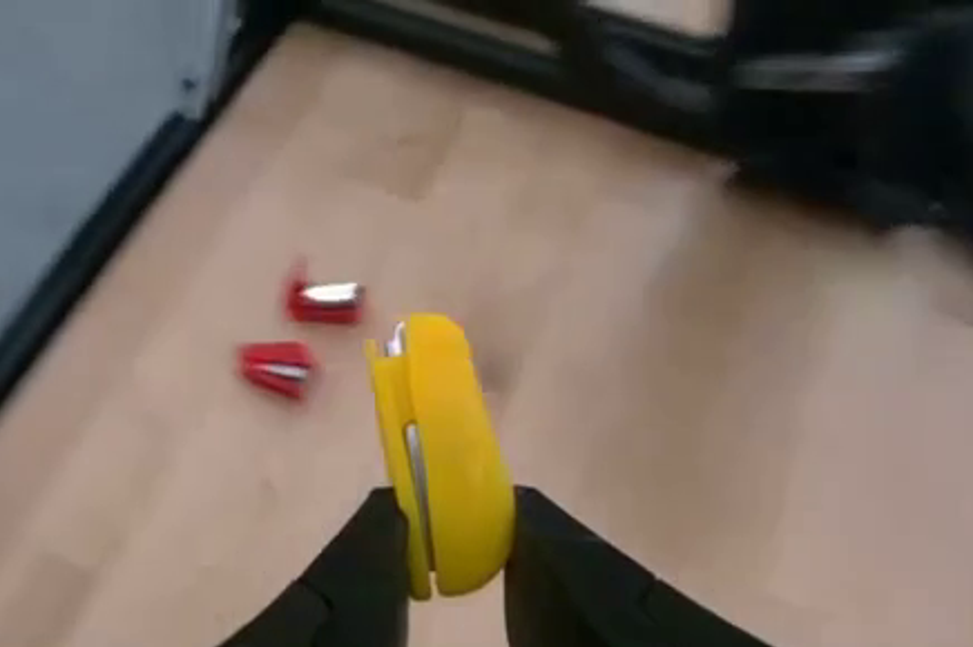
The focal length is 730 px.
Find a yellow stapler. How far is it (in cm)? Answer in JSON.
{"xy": [438, 447], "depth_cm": 9.8}
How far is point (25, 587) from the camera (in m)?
0.333
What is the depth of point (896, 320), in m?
0.389
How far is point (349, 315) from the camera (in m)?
0.384
